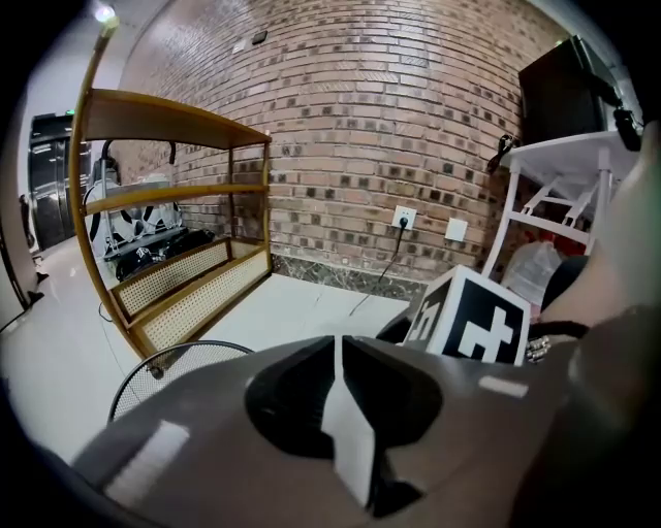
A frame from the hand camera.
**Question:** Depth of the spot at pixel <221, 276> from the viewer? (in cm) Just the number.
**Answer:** 46.8

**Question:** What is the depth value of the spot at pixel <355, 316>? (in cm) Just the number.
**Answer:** 61.2

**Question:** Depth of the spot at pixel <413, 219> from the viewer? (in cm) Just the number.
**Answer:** 58.7

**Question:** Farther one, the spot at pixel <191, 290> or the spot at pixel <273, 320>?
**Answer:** spot at pixel <273, 320>

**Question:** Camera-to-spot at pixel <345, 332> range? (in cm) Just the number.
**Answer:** 52.7

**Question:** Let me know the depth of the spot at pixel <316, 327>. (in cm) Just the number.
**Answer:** 53.5

